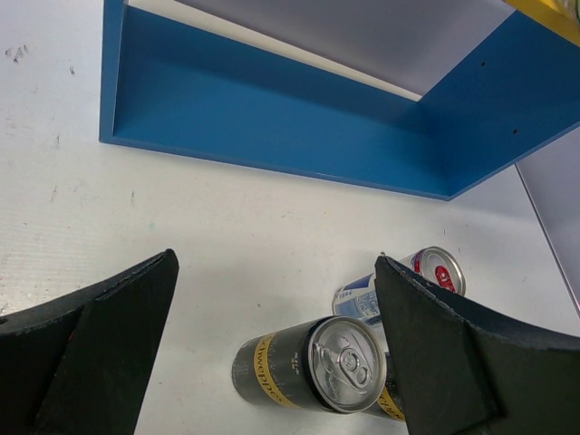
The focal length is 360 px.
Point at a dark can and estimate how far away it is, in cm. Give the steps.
Location: (324, 364)
Edge pixels: (309, 322), (309, 408)
Size in pixels = 408 - 322 = 86 px
Actual size ~ 5.0 cm
Distance from the camera = focal length * actual size / size in pixels = 360 * 5.0 / 86 = 20.9 cm
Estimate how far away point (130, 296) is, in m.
0.107
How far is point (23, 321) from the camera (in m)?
0.076
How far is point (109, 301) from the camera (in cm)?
9.4
